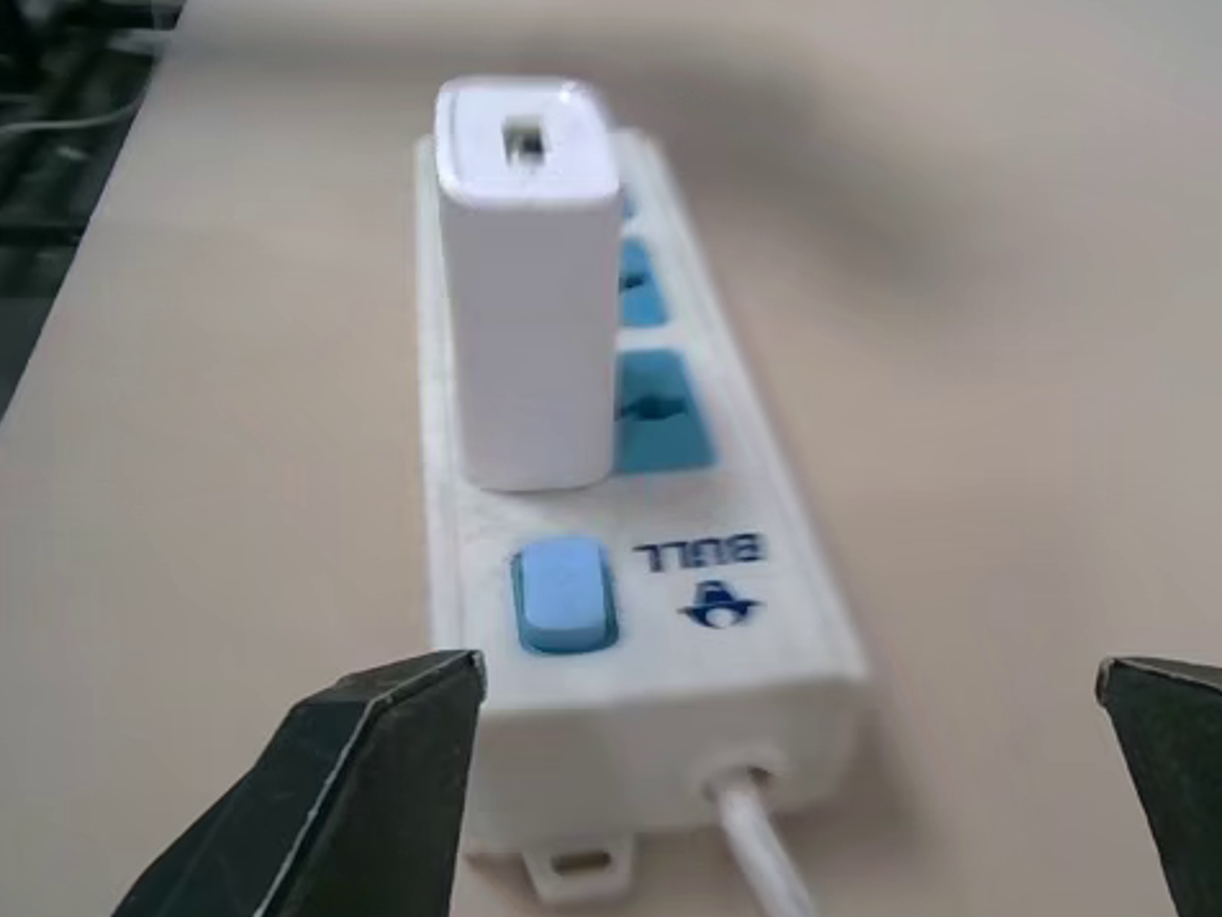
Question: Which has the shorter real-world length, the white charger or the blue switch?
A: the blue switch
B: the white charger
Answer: A

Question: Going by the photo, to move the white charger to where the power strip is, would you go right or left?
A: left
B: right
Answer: B

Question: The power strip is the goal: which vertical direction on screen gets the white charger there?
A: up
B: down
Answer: B

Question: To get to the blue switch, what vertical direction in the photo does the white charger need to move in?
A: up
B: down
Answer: B

